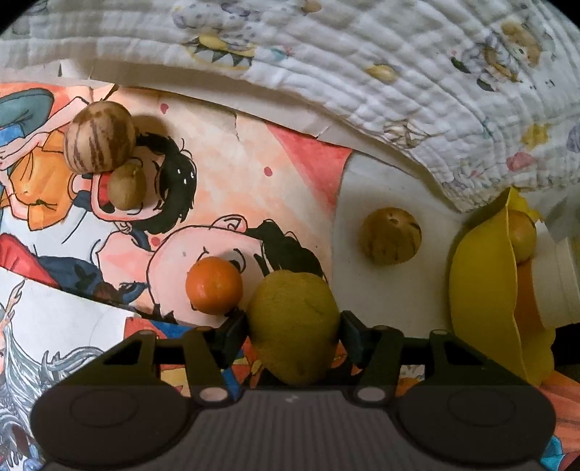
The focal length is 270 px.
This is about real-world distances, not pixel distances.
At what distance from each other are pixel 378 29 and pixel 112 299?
20.9 cm

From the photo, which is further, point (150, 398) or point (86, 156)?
point (86, 156)

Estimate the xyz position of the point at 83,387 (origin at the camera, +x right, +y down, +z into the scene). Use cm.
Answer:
(-5.7, 3.7, 4.9)

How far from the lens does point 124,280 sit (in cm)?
14.4

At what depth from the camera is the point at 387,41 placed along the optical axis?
0.097m

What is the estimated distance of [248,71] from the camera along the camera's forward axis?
0.384 ft

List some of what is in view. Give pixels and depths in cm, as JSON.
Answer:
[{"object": "tangerine", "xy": [214, 285], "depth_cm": 14.5}, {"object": "cartoon posters", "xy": [225, 170], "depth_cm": 18.8}, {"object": "striped round fruit", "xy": [390, 236], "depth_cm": 19.7}, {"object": "printed quilt", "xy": [363, 58], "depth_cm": 11.0}, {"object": "yellow-green mango", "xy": [293, 332], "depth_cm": 12.9}, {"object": "larger striped fruit", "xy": [100, 141], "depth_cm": 11.6}]

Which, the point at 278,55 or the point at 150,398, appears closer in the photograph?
the point at 150,398

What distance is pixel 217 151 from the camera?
18.5 cm

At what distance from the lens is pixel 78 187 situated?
139mm

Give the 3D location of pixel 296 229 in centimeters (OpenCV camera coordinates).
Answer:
(0.2, -1.6, 20.3)

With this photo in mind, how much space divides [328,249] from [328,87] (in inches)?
4.82

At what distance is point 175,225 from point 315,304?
105 millimetres

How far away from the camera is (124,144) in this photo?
131 millimetres

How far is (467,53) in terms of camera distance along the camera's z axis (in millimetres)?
89

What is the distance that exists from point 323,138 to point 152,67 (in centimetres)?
13.2

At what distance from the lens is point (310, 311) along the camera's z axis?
5.21 inches

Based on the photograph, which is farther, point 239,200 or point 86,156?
point 239,200
